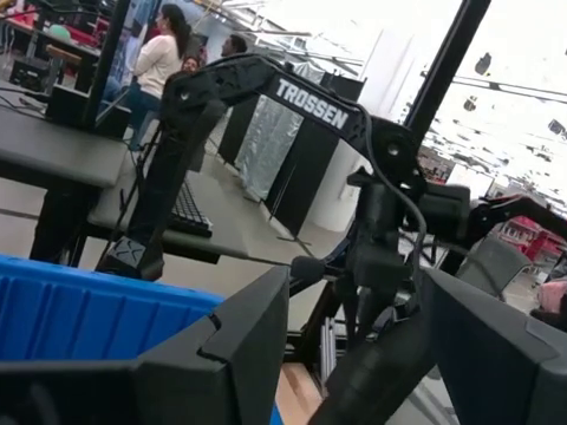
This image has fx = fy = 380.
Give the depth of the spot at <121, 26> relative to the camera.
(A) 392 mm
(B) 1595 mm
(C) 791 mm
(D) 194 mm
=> (C)
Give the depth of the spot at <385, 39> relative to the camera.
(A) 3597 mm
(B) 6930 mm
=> (A)
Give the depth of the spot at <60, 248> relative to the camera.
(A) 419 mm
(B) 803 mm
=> (B)
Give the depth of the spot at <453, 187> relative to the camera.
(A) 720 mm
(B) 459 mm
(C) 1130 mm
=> (B)
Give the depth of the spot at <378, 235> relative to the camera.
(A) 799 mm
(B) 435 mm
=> (B)
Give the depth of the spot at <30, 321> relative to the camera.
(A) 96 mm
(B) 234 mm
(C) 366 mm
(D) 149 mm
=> (C)
